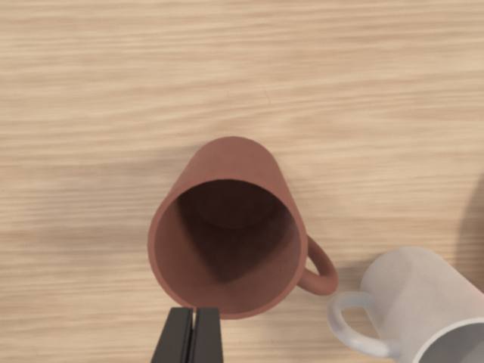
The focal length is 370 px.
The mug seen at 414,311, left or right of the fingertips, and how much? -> Right 0.12 m.
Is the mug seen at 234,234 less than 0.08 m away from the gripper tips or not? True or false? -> False.
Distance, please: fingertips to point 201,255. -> About 0.09 m.
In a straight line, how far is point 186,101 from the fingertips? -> About 0.16 m.
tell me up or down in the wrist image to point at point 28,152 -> Up.
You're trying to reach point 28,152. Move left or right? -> Left.
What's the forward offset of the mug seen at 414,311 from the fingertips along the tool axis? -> About 0.08 m.
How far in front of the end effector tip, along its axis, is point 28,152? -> About 0.15 m.
